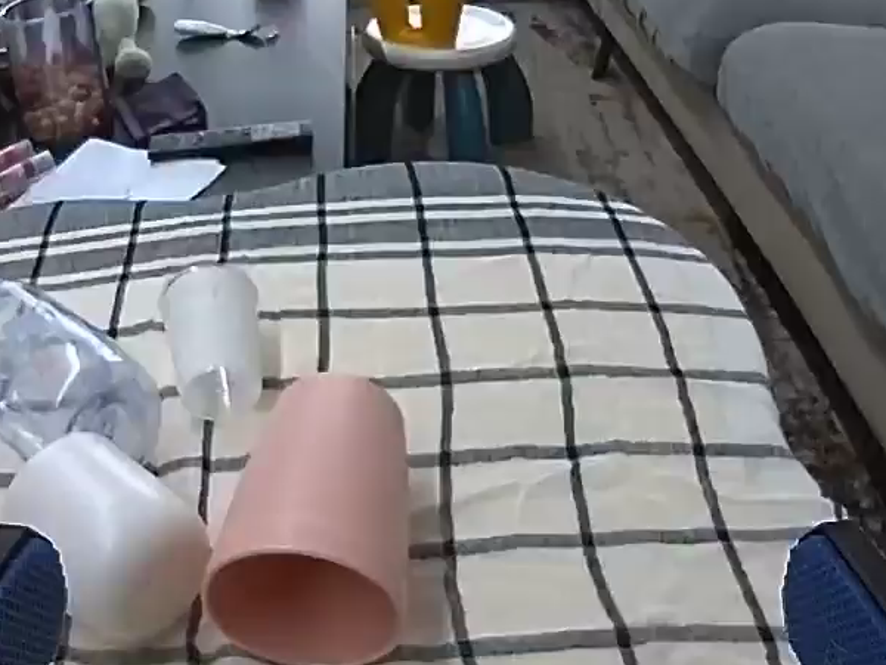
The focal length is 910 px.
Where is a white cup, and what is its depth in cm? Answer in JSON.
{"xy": [135, 551], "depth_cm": 30.9}
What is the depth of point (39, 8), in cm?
84.4
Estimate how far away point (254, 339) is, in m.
0.442
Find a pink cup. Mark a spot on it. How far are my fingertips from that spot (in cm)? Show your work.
Where the fingertips would meet: pixel (431, 529), depth ≈ 12.9 cm
Pink cup: pixel (307, 585), depth ≈ 33.7 cm
Ahead = object depth - fingertip depth = 33.7 - 12.9 = 20.8 cm
Right of the fingertips ≈ -4.6 cm
Down from the fingertips ≈ 8.3 cm
Distance = sqrt(ahead^2 + right^2 + down^2) = sqrt(20.8^2 + (-4.6)^2 + 8.3^2) = 22.9 cm
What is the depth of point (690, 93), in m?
1.354
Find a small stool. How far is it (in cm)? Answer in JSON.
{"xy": [397, 71], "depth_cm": 152.0}
